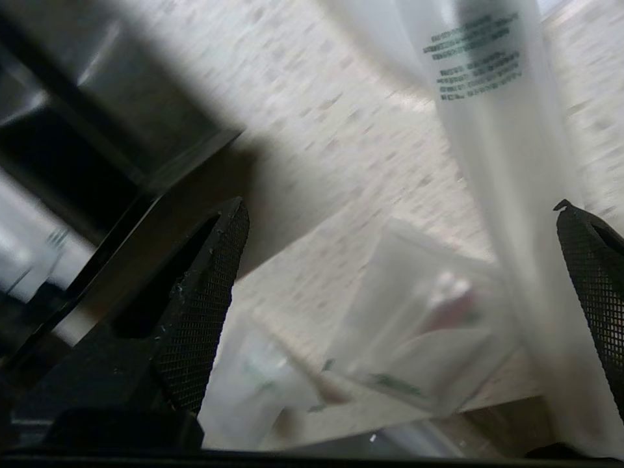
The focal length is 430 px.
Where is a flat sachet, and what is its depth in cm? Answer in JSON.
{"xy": [427, 338], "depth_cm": 18.2}
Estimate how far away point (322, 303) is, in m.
0.200
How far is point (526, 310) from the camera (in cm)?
15.8
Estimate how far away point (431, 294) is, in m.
0.170
